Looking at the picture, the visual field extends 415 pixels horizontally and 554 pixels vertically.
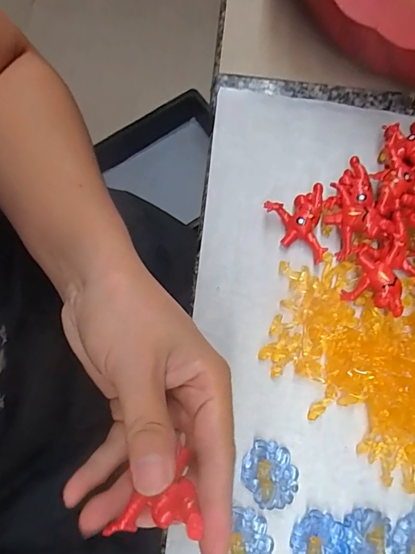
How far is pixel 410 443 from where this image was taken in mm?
214

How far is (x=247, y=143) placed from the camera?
0.955 feet

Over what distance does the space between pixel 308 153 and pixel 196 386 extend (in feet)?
0.621

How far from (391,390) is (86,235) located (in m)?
0.186

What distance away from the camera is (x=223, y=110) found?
29.7cm

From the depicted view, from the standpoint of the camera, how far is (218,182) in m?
0.284

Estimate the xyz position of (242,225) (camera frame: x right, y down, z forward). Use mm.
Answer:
(26, -31, 276)

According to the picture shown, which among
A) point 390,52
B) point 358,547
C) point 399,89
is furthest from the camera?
point 399,89

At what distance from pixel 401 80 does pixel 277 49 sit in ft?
0.460

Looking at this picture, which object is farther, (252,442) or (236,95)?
(236,95)

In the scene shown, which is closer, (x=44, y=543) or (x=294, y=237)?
(x=294, y=237)

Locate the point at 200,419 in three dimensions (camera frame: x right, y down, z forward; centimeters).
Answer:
(-0.2, 6.0, 16.2)

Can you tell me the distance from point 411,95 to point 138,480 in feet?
0.991

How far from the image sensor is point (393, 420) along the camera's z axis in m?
0.217

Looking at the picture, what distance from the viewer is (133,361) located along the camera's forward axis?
166 millimetres

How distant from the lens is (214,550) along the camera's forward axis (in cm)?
13.3

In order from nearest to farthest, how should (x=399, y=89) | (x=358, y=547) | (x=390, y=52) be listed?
(x=358, y=547) → (x=390, y=52) → (x=399, y=89)

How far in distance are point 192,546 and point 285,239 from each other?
0.191 m

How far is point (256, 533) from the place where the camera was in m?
0.206

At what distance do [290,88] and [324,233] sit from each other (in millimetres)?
109

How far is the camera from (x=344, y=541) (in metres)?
0.198

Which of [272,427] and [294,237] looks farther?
[294,237]

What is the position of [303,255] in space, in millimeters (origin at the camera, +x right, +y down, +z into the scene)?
(64, -11, 263)
